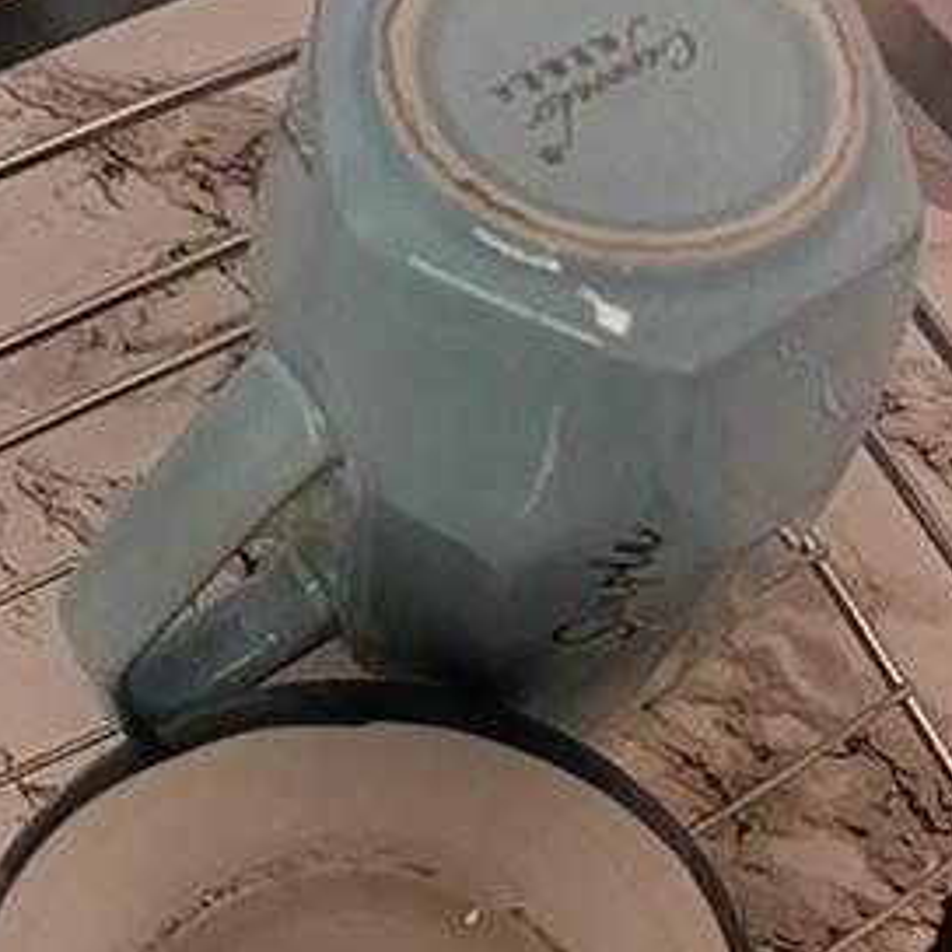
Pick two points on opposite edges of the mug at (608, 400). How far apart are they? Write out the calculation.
True size ≈ 6.6 cm
Edge pixels: (253, 248), (829, 495)
Size in pixels = √((829 - 253)² + (495 - 248)²) = 627 px
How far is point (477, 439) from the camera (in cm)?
11.1
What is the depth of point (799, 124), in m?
0.108
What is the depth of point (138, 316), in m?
0.258
